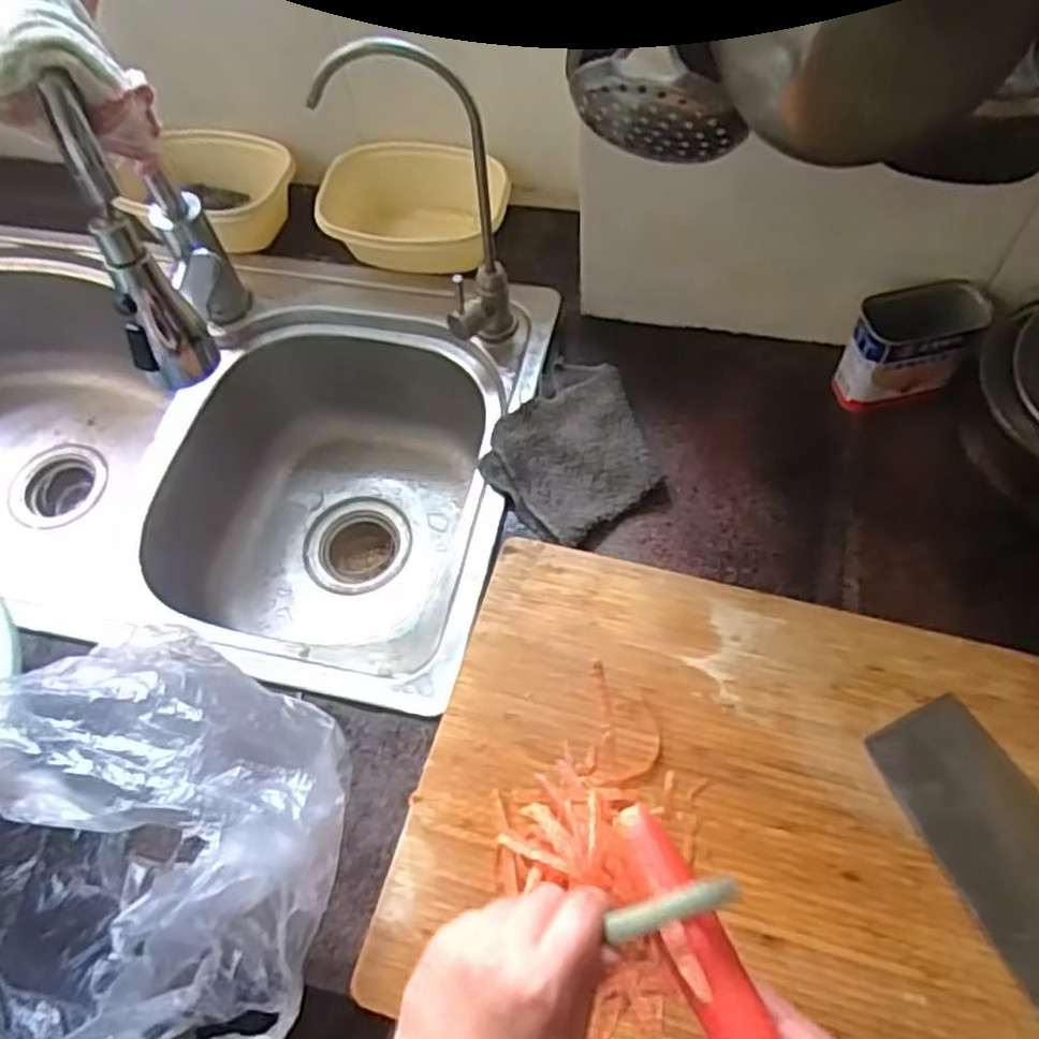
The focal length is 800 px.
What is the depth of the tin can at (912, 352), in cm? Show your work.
Opposite edges: (839, 359), (990, 323)
True size ~ 12.6 cm
Apparent size = sqrt((990 - 839)**2 + (359 - 323)**2) = 155 px
Distance = focal length * true size / apparent size = 800 * 12.6 / 155 = 65.0 cm
